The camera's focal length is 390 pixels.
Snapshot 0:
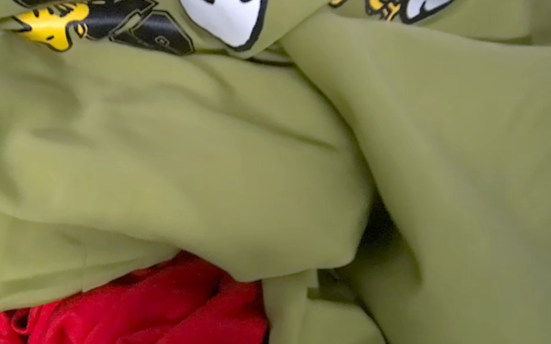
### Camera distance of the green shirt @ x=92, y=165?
approximately 0.115m

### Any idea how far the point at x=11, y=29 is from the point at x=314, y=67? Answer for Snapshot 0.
approximately 0.131m

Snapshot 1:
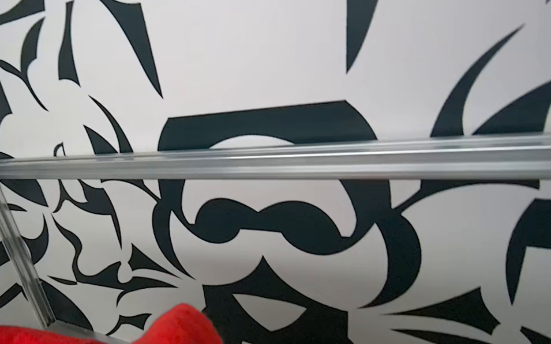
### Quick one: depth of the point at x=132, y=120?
approximately 0.563m

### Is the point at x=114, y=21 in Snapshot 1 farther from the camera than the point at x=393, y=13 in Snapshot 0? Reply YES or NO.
YES

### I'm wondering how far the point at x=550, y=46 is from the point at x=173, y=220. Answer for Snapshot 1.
approximately 0.455m

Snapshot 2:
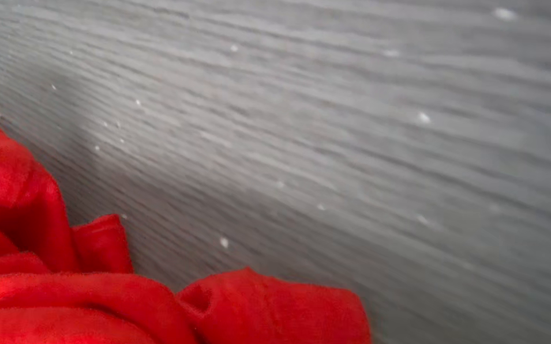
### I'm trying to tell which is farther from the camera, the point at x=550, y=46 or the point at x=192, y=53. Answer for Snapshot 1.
the point at x=192, y=53

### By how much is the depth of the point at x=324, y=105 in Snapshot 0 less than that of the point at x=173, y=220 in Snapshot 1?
0.465m

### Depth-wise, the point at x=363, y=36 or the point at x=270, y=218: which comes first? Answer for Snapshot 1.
the point at x=363, y=36

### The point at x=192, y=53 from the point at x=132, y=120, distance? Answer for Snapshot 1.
approximately 0.140m

